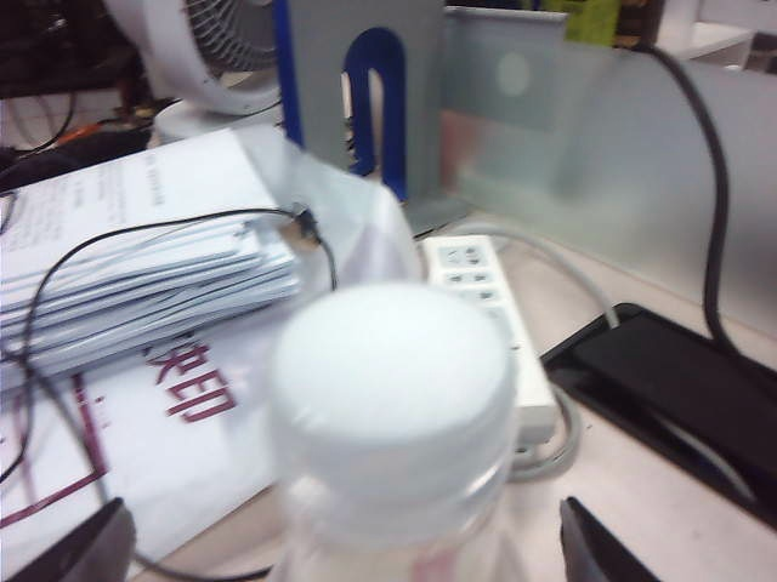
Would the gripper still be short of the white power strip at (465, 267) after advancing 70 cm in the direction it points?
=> No.
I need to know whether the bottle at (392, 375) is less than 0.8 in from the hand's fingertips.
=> No.
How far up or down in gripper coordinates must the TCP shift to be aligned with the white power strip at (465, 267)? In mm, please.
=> down: 113
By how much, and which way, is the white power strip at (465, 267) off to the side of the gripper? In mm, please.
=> right: 54
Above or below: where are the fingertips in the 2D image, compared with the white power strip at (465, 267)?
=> Below.
